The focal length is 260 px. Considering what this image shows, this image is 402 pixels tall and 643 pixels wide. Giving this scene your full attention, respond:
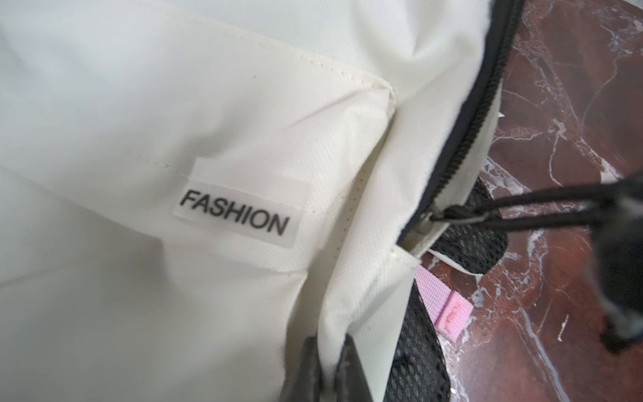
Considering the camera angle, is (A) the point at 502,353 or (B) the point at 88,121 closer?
(B) the point at 88,121

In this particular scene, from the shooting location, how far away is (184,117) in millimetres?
96

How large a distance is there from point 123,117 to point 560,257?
0.261 meters

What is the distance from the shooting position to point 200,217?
86mm

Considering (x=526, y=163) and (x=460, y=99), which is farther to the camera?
(x=526, y=163)

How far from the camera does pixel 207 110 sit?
0.313 feet

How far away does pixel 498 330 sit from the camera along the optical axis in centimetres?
15.9

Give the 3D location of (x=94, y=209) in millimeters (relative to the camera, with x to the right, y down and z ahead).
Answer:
(-82, 3, 95)

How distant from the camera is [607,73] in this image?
8.83 inches

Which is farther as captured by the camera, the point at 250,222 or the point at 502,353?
the point at 502,353

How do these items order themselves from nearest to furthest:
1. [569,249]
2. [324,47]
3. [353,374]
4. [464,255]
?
[353,374], [324,47], [464,255], [569,249]

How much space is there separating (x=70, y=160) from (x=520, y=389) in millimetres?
250

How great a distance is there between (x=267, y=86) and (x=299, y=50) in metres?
0.017

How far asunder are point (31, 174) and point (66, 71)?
0.126 feet

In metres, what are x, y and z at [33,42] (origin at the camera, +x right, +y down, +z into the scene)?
(-0.110, -0.057, 0.102)

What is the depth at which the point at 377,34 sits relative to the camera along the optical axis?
8.7cm

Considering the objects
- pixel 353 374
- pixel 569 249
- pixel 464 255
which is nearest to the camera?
pixel 353 374

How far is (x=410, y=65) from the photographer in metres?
0.084

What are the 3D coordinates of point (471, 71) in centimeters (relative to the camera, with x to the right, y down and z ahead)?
(4.5, -3.6, 7.6)

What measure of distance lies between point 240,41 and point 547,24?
0.987 ft

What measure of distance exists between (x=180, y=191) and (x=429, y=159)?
83 mm

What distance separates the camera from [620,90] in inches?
8.62

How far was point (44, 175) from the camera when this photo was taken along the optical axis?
0.316ft
